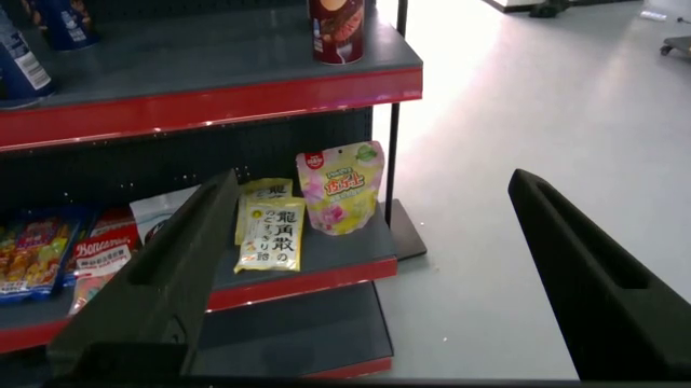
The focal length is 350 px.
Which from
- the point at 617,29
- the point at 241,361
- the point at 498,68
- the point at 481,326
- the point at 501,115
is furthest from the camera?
the point at 617,29

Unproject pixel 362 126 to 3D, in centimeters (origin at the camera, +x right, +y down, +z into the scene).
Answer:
(3.8, -16.8, 86.8)

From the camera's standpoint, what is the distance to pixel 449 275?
137.6cm

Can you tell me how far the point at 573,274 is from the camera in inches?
3.58

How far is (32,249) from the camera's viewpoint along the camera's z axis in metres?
0.739

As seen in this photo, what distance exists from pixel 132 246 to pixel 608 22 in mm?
3893

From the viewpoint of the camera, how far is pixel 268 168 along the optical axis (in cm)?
89.4

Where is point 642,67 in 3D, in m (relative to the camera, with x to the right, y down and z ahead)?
(2.105, -0.917, 2.547)

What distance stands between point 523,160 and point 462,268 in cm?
79.9

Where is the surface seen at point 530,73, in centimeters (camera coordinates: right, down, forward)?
(125.7, -83.5, 243.6)

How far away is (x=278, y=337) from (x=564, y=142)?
1.809 meters

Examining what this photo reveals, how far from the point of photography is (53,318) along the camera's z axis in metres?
0.667

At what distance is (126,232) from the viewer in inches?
29.55

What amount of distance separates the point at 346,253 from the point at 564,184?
1.451 m

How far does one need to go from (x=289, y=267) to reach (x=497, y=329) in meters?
0.877

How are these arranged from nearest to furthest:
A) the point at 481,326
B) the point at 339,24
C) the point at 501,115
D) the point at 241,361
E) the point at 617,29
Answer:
1. the point at 339,24
2. the point at 241,361
3. the point at 481,326
4. the point at 501,115
5. the point at 617,29

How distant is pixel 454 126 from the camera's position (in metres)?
2.014

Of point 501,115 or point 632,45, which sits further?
point 632,45

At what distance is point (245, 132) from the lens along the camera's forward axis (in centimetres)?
81.8

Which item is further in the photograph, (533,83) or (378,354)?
(533,83)

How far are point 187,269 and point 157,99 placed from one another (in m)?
0.377

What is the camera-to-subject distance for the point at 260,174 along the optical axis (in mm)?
899
